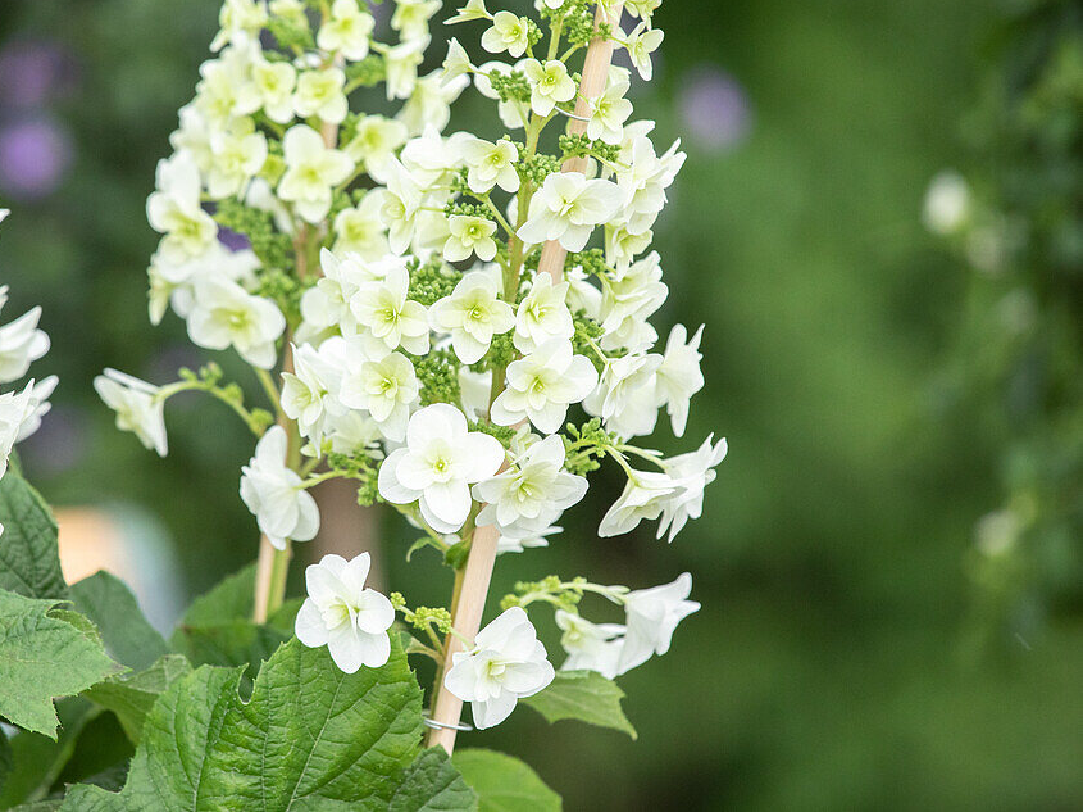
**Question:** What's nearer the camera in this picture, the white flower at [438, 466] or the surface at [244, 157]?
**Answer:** The white flower at [438, 466]

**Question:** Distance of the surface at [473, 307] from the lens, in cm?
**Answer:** 73.7 centimetres

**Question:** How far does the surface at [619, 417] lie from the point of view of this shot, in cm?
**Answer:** 77.8 centimetres

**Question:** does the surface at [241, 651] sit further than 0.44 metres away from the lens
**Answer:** Yes

